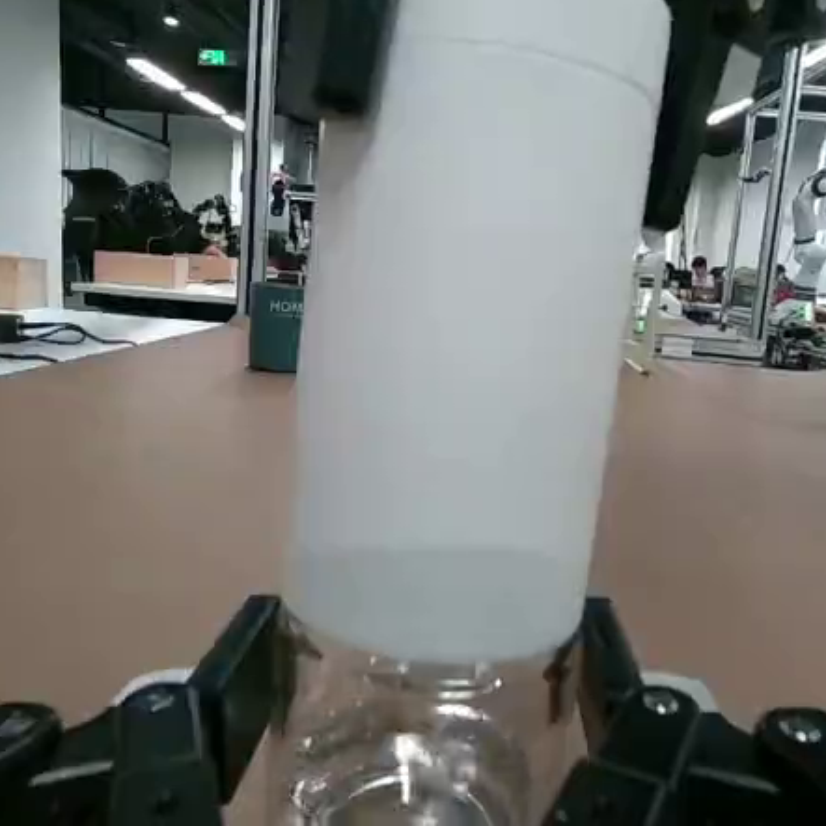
Input: Q: lateral offset of the bottle located at [413, 770] from the end effector's fingertips. [cm]
Output: Left by 0.1 cm.
Input: how far sideways is the lid located at [468, 284] from the tool tip
[cm]
Output: Right by 0.8 cm.
Input: Would you say the end effector should go up or down, in its camera view, to point directly at the bottle located at [413, 770]?
Output: Down.
Input: In the wrist cam view, is the lid located at [468, 284] up or down from where the gripper points, and by how much (cm)?
Output: Up by 7.2 cm.
